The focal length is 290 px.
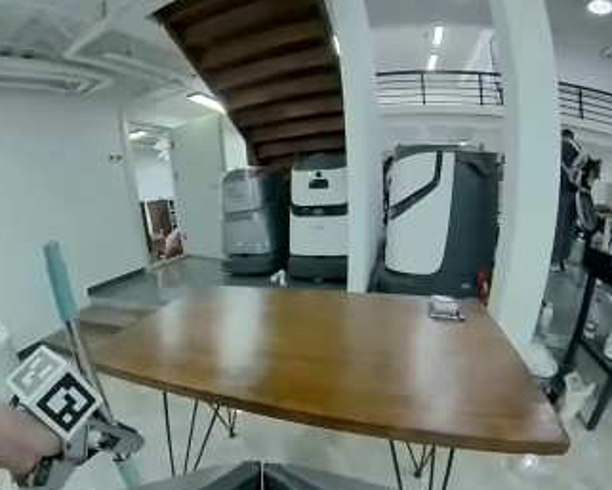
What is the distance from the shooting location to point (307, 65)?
2.41 metres

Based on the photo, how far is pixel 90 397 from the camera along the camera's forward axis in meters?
0.23

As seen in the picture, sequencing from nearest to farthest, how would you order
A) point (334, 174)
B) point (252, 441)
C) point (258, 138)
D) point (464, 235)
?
point (252, 441) < point (464, 235) < point (334, 174) < point (258, 138)

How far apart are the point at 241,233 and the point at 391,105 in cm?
498.4

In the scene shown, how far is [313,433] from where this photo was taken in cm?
115.3

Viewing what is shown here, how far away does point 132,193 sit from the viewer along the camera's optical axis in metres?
3.24

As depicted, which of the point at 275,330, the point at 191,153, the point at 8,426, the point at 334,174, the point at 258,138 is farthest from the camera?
the point at 191,153

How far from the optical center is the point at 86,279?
2546 millimetres

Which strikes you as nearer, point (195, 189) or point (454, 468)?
point (454, 468)

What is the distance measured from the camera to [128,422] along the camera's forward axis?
3.768ft

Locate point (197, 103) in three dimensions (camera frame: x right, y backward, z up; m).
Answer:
(-1.518, -4.055, 2.145)

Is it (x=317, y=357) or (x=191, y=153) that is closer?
(x=317, y=357)

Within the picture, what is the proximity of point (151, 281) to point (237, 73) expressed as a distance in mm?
2324

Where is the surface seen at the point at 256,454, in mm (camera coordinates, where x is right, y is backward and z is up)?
(-198, -1014, -901)

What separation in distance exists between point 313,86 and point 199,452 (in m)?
2.95

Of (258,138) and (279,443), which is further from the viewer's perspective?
(258,138)

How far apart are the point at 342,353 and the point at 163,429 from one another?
47.00 inches

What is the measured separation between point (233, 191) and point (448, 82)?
571.5 centimetres

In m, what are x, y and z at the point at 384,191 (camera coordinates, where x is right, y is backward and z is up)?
(0.658, -2.498, 0.460)

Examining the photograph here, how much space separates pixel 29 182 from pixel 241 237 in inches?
83.93

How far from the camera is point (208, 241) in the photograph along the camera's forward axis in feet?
13.00

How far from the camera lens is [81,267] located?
8.179ft

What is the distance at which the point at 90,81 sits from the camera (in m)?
2.34
